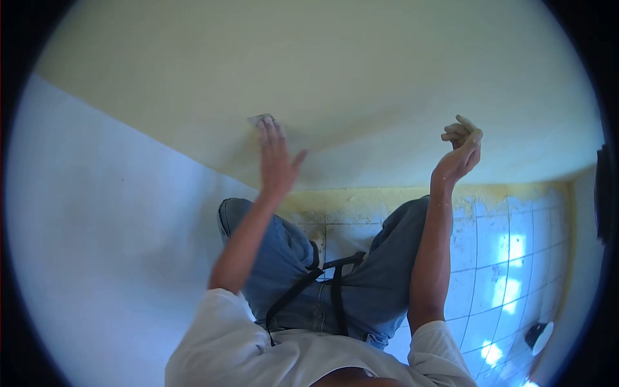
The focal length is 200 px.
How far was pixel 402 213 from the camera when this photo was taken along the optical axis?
0.433 meters

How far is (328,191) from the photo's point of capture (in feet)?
3.614

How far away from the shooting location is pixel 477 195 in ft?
2.710

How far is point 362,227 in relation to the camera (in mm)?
1008

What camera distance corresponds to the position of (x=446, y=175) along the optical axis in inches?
10.93

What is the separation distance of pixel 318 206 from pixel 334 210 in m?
0.089

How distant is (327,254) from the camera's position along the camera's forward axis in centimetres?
105.3

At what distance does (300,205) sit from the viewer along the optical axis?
1124 mm

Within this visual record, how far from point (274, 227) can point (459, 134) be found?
20.48 inches

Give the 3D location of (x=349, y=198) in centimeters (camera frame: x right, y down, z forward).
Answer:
(22.4, 2.1, 105.6)

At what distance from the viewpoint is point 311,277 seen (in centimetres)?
46.1

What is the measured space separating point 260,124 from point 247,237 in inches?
10.31

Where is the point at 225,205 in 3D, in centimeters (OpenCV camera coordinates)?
(-24.0, 3.2, 53.4)

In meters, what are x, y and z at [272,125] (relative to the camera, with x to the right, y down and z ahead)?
(-0.083, -0.162, 0.439)

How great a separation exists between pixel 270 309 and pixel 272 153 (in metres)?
0.388

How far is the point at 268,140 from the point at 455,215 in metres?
1.009

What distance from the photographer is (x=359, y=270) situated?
1.484 feet

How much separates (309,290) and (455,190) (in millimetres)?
977
